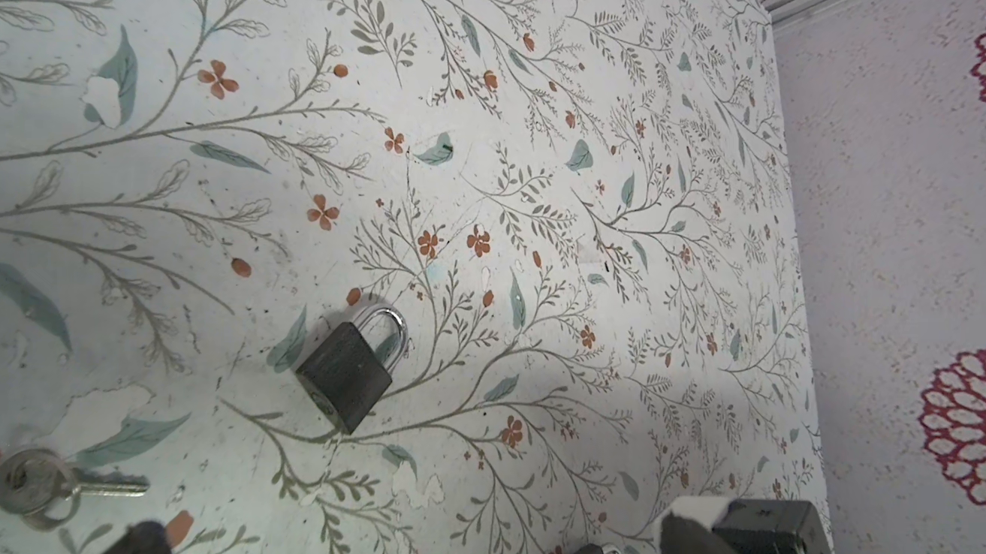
**Teleop here, how wide is the dark padlock near [346, 378] so I can set the jaws in cm? A rough figure will do. Number only.**
3

**From where the camera stands, is the silver key near [31, 481] or the dark padlock near [346, 378] closer?**
silver key

**Give an estimate of the distance between the silver key near [31, 481] and the dark padlock near [346, 378]. I need it in cm. A rough figure will do. Number only.**
10

